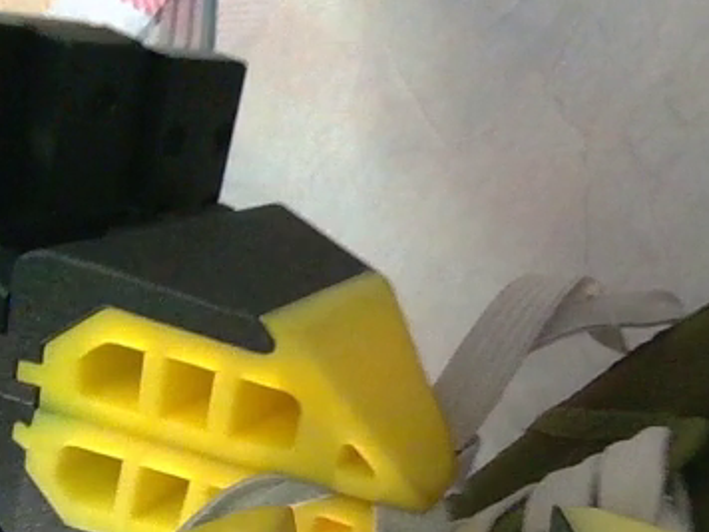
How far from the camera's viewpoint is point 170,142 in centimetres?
15.6

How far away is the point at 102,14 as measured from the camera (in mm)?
706

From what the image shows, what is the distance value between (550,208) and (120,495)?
17.0 centimetres

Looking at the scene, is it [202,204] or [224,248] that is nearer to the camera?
[224,248]

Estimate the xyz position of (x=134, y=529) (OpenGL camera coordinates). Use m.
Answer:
(-0.035, -0.042, -0.128)

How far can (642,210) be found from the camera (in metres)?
0.224

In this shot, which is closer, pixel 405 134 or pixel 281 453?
pixel 281 453

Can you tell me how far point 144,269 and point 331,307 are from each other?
0.093 ft

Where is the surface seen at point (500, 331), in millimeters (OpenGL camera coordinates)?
(28, -13, -149)

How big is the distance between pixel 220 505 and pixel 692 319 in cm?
10.4

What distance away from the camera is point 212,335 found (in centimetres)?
11.5

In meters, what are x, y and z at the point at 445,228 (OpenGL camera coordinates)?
(0.034, 0.014, -0.292)

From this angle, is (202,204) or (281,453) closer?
(281,453)

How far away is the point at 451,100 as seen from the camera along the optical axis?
31.7 centimetres

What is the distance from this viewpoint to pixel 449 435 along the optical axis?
133 mm

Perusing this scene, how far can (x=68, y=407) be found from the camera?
12.5 cm

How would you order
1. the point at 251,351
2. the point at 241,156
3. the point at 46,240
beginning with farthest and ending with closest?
the point at 241,156
the point at 46,240
the point at 251,351

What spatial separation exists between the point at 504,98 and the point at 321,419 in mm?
204

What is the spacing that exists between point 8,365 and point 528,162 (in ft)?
0.626

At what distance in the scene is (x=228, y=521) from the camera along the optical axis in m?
0.087

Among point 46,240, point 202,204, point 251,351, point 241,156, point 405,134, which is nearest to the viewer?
point 251,351

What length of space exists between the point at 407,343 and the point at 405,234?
0.591 feet

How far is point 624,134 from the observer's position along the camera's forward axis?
0.786 feet
